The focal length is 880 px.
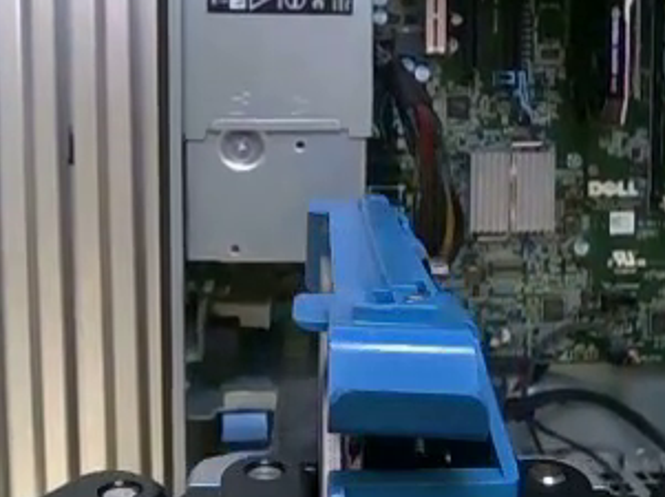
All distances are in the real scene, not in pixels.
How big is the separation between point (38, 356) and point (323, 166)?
0.27 meters

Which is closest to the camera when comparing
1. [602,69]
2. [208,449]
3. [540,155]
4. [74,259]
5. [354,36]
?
[354,36]

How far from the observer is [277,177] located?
1.013 ft

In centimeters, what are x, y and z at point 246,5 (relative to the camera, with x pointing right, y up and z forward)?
(-3.0, 8.4, 29.7)

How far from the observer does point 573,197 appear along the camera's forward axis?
46.5cm

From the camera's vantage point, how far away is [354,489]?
0.366 ft

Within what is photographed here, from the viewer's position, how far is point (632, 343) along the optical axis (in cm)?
48.2

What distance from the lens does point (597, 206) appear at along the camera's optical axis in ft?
1.53

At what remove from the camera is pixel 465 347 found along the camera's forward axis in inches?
4.72

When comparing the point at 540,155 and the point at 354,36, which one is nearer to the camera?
the point at 354,36

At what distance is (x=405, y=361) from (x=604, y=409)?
0.41 m

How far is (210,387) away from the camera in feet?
1.10

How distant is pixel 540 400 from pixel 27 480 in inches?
11.40

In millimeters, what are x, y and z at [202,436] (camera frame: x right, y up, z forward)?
(-48, -69, 331)

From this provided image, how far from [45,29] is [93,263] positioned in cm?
13.3

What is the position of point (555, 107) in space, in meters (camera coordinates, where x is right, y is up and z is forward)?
(0.117, 0.074, 0.456)

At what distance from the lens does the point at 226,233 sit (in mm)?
311

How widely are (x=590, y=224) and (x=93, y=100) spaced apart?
27.7 centimetres

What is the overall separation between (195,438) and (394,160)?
179mm

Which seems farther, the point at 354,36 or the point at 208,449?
the point at 208,449

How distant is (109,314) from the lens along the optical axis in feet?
1.63

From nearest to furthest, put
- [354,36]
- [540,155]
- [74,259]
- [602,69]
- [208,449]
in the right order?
[354,36]
[208,449]
[602,69]
[540,155]
[74,259]

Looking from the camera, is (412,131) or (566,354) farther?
(566,354)
